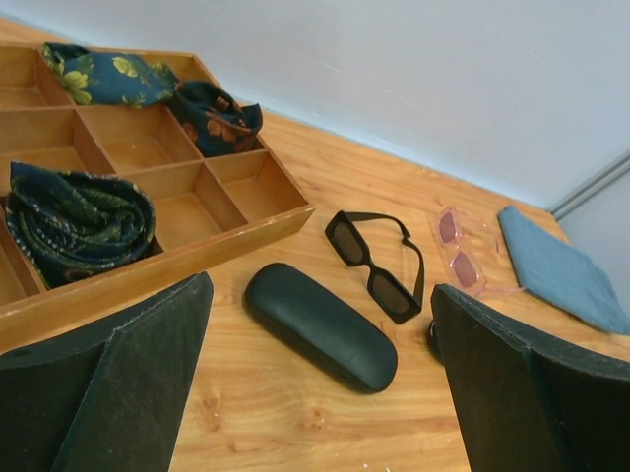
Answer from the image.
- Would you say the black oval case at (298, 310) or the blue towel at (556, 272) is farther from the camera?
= blue towel
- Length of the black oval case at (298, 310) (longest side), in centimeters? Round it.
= 16
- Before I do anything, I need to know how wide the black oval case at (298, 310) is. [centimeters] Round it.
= 6
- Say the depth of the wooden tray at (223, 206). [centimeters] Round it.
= 38
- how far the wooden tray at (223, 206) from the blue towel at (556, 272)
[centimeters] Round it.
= 61
